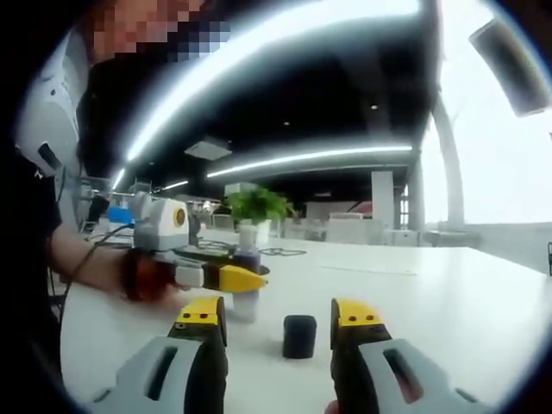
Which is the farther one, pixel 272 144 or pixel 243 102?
pixel 272 144

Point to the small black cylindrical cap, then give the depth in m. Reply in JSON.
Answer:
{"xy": [299, 335], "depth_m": 0.134}

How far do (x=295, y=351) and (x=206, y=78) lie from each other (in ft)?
9.709

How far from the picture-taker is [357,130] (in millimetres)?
3234

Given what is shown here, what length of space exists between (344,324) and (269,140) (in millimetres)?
4203

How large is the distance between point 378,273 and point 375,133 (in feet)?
12.249

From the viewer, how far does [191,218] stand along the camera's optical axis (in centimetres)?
61.8

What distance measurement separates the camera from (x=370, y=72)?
1675 mm

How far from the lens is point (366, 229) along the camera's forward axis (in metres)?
1.317

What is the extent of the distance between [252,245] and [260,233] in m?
0.806

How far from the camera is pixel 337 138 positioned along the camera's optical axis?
363.4 centimetres

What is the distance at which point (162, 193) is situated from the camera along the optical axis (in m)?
4.894

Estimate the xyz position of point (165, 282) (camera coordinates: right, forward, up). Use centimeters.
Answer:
(-14.5, 17.6, -8.2)

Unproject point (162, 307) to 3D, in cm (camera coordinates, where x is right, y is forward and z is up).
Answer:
(-16.9, 18.7, -12.8)

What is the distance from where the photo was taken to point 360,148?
3.712 m

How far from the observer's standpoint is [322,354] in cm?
13.5

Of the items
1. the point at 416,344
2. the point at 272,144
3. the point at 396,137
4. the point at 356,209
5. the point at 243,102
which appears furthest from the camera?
the point at 356,209

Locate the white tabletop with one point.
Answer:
(449, 301)

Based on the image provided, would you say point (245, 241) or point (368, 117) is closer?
point (245, 241)
